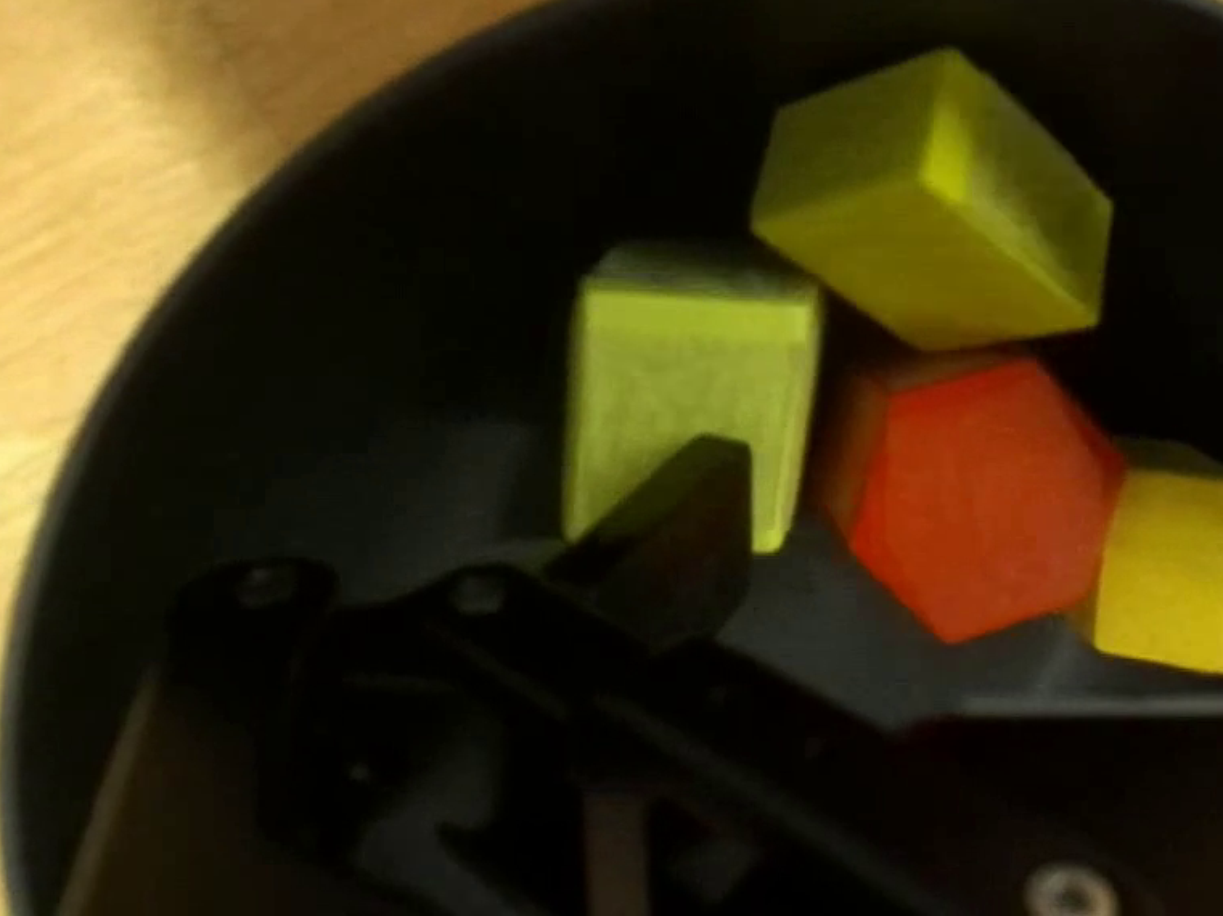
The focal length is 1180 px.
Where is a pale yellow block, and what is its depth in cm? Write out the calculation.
Location: (675, 380)
Edge pixels: (567, 384), (814, 403)
Size in pixels = √((814 - 567)² + (403 - 384)²) = 248 px
Actual size ≈ 3.0 cm
Depth = focal length · actual size / size in pixels = 1180 · 3.0 / 248 = 14.3 cm
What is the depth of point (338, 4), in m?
0.160
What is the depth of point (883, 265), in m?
0.137
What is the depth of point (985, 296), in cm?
13.9
